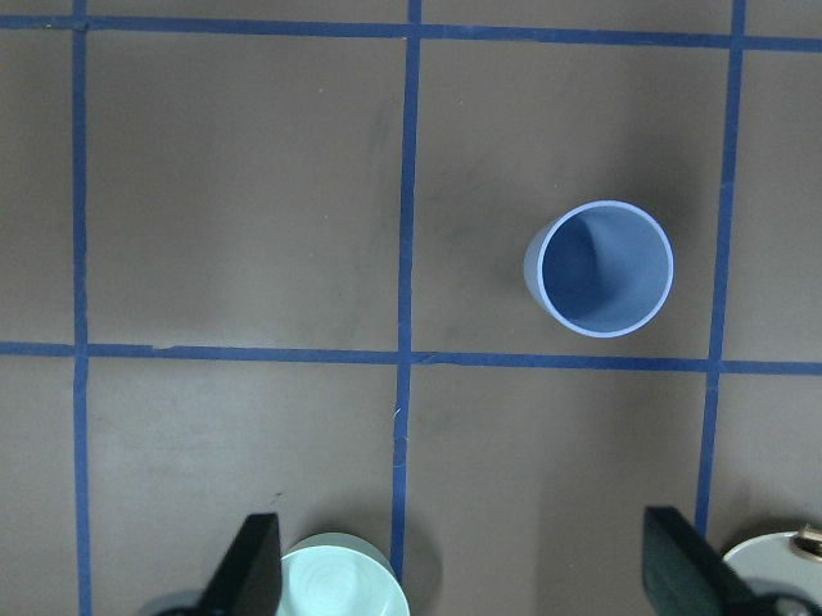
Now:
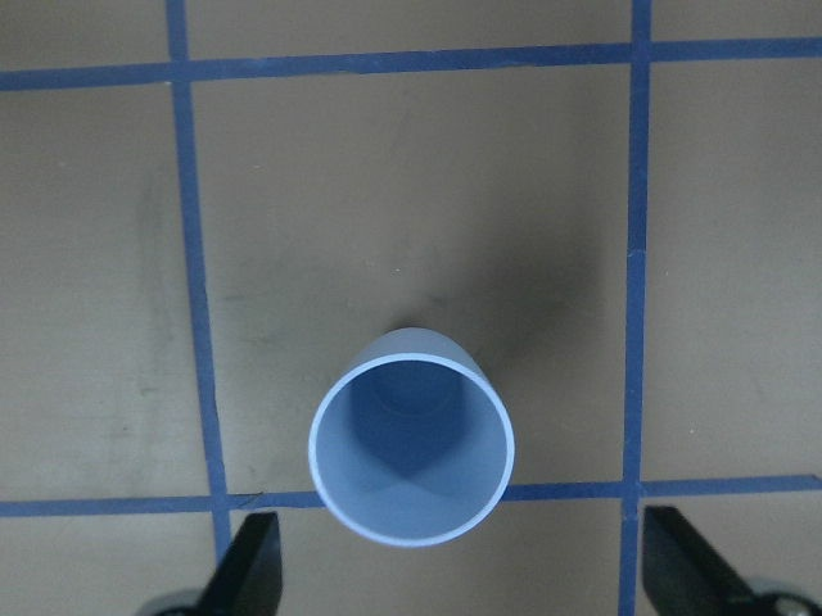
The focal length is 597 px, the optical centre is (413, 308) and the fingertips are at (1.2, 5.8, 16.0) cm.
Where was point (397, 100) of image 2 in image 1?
[565, 62]
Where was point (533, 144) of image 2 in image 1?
[658, 100]
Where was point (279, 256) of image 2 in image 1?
[470, 168]
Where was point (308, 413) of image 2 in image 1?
[478, 292]
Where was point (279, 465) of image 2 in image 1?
[451, 331]
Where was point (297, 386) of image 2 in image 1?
[472, 271]
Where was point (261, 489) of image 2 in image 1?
[436, 348]
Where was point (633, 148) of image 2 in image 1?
[728, 109]
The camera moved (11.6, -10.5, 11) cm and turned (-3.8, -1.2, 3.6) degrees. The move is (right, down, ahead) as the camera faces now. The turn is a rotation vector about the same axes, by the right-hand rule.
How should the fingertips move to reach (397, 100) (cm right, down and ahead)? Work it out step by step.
Same point in image 1: (565, 62)
Lens distortion: small
With the camera's turn undone = (565, 62) rotated by (3.8, 1.2, -3.6) degrees = (566, 3)
Disparity in x = 566 − 397 = 169 px
Pixels from centre = 566 − 413 = 153 px
Depth = (focal length × move right − pixels from centre × move ahead) ÷ disparity = (597 × 11.6 − 153 × 11) ÷ 169 = (6925.2 − 1683) ÷ 169 = 5242.2 ÷ 169 = 31.0 cm
Right of the camera = (x − centre x) × depth ÷ focal length = (397 − 413) × 31.0 ÷ 597 = -0.8 cm
Down from the camera = (y − centre y) × depth ÷ focal length = (100 − 308) × 31.0 ÷ 597 = -10.8 cm
Offset = (right, down, depth) − fingertips = (-0.8, -10.8, 31.0) − (1.2, 5.8, 16.0) = (-2.0, -16.6, 15.0) cm
Between the fingers? no
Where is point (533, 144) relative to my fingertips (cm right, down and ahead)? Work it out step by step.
Same point in image 1: (658, 100)
Lens distortion: small
With the camera's turn undone = (658, 100) rotated by (3.8, 1.2, -3.6) degrees = (664, 36)
Disparity in x = 664 − 533 = 131 px
Pixels from centre = 664 − 413 = 251 px
Depth = (focal length × move right − pixels from centre × move ahead) ÷ disparity = (597 × 11.6 − 251 × 11) ÷ 131 = (6925.2 − 2761) ÷ 131 = 4164.2 ÷ 131 = 31.8 cm
Right of the camera = (x − centre x) × depth ÷ focal length = (533 − 413) × 31.8 ÷ 597 = 6.4 cm
Down from the camera = (y − centre y) × depth ÷ focal length = (144 − 308) × 31.8 ÷ 597 = -8.7 cm
Offset = (right, down, depth) − fingertips = (6.4, -8.7, 31.8) − (1.2, 5.8, 16.0) = (5.2, -14.5, 15.8) cm
Between the fingers? no
